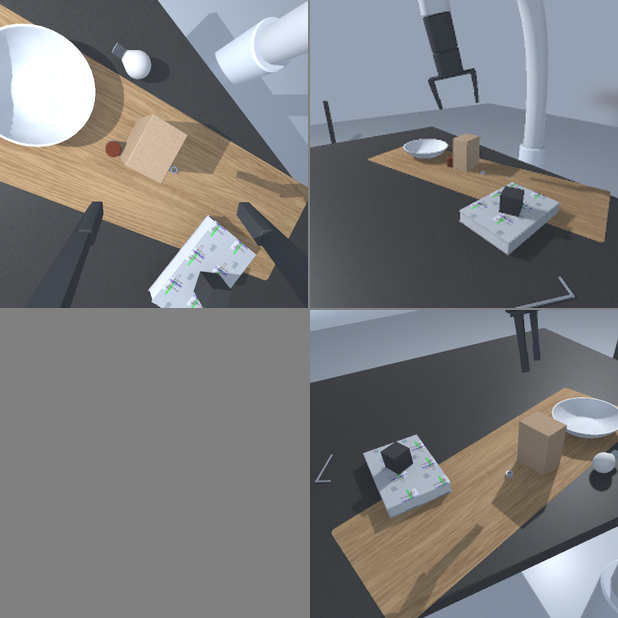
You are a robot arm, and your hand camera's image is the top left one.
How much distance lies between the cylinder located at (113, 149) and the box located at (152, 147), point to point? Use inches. 3.0
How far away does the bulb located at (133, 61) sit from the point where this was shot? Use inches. 10.3
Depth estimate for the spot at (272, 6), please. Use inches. 47.9
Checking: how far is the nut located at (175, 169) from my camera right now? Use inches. 13.1
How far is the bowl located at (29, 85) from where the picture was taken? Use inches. 10.2
